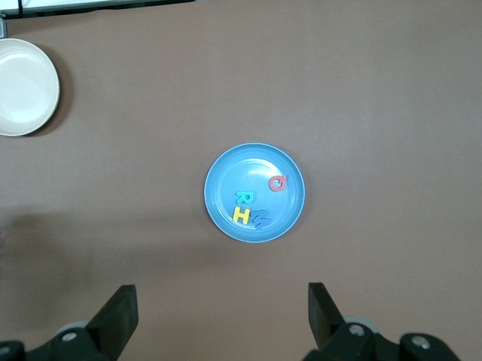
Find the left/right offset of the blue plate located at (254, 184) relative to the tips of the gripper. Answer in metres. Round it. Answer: 0.04 m to the right
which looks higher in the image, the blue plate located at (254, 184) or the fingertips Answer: the blue plate located at (254, 184)
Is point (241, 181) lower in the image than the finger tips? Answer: no
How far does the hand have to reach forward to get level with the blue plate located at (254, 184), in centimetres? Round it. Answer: 43 cm
